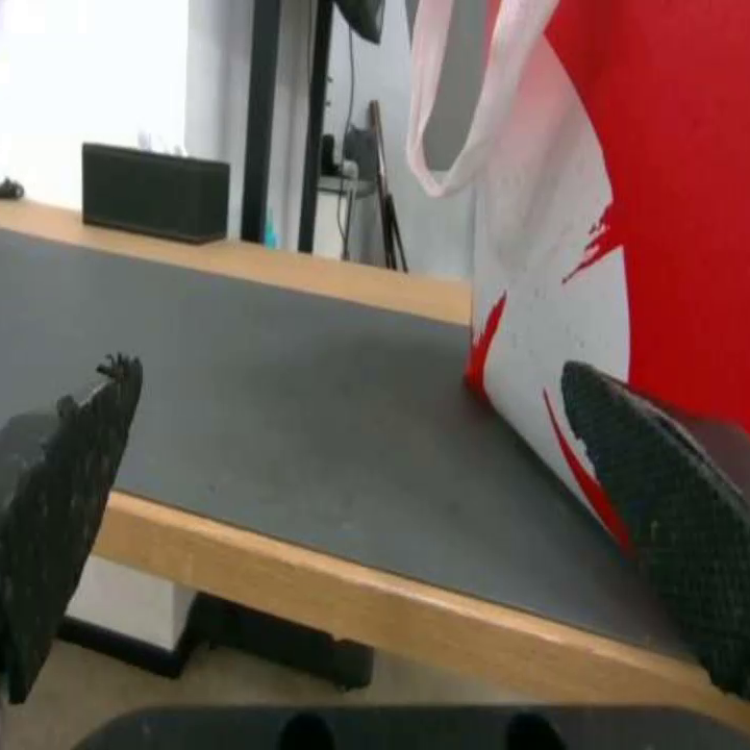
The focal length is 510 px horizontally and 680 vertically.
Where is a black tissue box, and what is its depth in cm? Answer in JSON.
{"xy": [167, 196], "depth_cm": 77.5}
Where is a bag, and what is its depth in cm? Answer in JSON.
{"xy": [635, 154], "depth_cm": 19.0}
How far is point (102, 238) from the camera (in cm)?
73.3
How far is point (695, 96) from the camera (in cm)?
17.0
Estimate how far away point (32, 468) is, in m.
0.082
